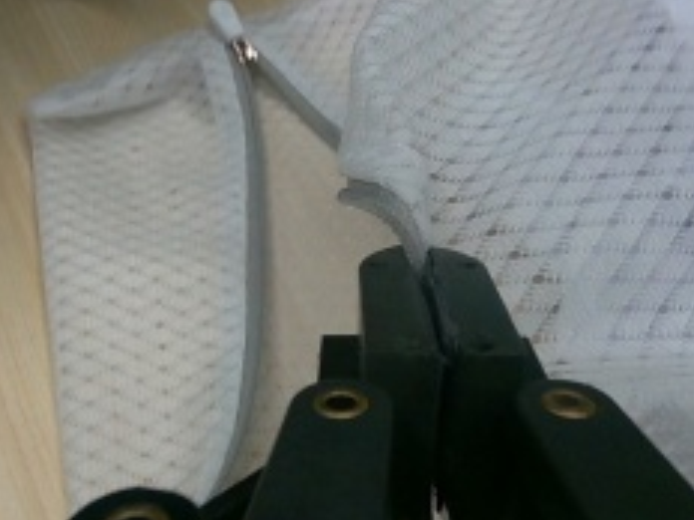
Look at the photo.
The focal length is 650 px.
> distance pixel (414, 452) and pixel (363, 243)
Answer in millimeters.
126 mm
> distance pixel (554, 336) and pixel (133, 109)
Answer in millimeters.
159 mm
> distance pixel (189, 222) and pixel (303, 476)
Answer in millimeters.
152 mm
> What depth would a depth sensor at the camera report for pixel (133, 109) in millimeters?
226 mm
